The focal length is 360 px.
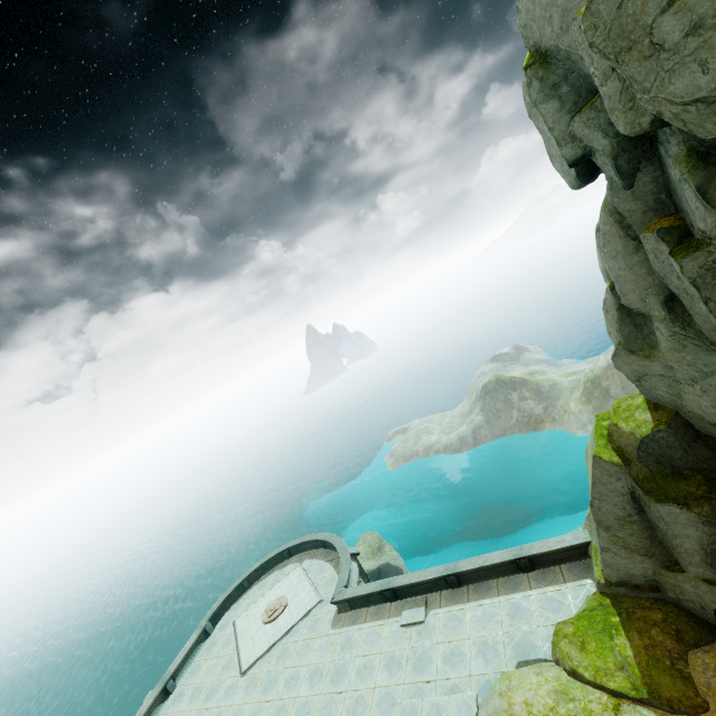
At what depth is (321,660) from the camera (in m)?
18.5

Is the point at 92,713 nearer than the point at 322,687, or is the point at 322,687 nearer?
the point at 322,687

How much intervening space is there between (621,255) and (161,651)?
77536 mm

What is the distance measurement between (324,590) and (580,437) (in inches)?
1328

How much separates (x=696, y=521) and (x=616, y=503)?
2180 mm

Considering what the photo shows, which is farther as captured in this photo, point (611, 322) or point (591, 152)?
point (611, 322)

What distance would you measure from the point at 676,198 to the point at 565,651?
14305 mm

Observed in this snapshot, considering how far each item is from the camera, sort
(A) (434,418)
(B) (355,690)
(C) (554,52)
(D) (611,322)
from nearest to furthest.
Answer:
(C) (554,52) → (D) (611,322) → (B) (355,690) → (A) (434,418)

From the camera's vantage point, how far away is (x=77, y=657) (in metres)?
74.4

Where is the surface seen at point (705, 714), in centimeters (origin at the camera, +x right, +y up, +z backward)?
(929, -953, -957)

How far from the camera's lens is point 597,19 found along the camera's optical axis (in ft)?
16.2

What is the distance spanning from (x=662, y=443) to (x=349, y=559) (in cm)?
1888

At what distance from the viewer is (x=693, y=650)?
1088cm

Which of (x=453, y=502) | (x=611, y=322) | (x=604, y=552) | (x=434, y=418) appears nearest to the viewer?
(x=611, y=322)

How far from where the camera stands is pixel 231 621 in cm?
2570

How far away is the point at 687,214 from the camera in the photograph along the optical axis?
23.8 ft

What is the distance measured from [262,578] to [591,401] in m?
40.5

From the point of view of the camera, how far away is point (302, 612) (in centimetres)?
2242

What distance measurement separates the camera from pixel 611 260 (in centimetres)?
978

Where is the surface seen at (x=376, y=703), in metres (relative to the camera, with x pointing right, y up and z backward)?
(0.78, -14.49, -15.03)

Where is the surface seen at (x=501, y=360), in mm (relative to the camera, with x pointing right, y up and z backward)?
(27055, -526, -67375)

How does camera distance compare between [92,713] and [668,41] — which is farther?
[92,713]

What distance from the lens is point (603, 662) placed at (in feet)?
38.0
